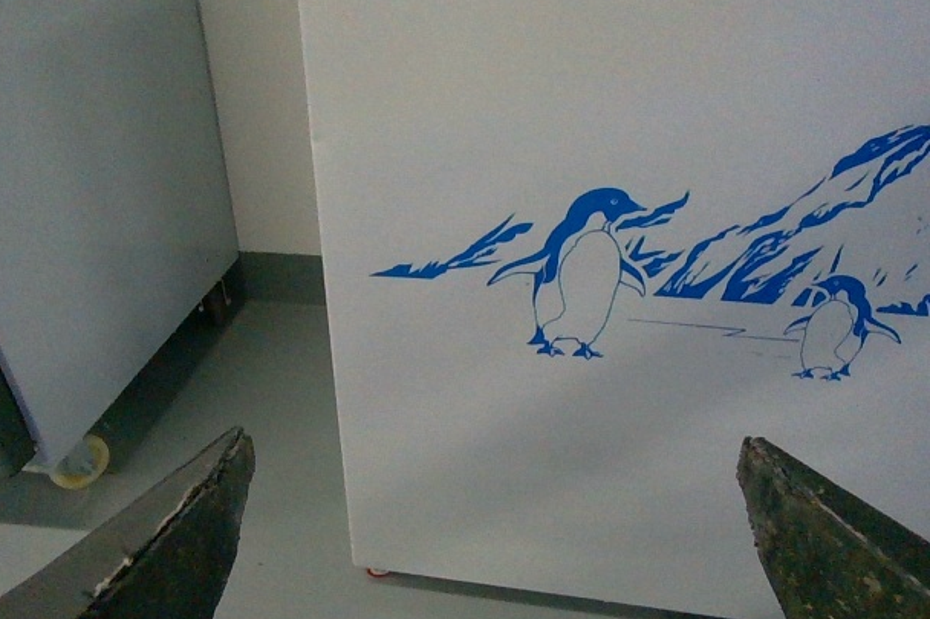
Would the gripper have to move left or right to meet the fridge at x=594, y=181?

Right

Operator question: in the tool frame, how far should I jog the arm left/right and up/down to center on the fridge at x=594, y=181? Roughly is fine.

85 mm right; 38 mm down

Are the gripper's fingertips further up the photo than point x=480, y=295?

No

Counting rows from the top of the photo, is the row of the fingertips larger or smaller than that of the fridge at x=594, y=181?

Larger

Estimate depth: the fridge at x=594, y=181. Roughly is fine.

368 mm

